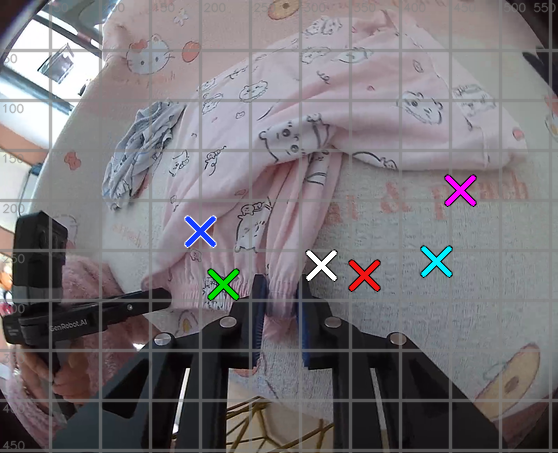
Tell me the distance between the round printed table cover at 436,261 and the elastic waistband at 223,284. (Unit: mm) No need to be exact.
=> 138 millimetres
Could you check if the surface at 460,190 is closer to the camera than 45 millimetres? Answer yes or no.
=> no
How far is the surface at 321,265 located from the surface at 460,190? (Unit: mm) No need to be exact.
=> 103 millimetres
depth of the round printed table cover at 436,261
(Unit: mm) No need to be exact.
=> 95 millimetres
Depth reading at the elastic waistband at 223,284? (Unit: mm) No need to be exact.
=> 146 millimetres
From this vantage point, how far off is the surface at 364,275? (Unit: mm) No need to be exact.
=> 116 millimetres
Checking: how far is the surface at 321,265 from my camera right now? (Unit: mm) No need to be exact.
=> 131 millimetres
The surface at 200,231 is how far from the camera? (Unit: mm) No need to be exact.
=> 167 millimetres
